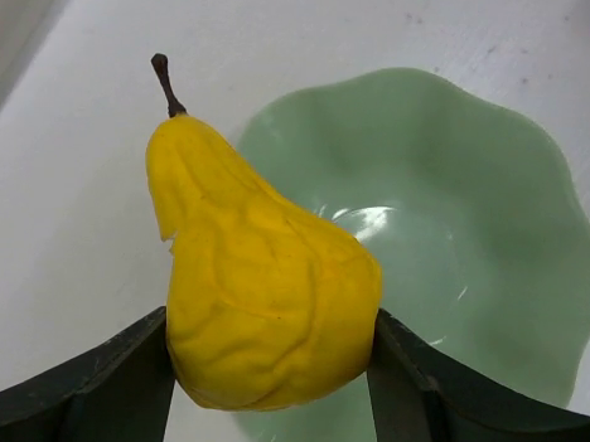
I need to move sideways to line up with the bowl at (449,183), and the move is 100 mm to the right.
Projected onto the approach axis, the distance from the fingertips to the bowl comes to 138 mm.
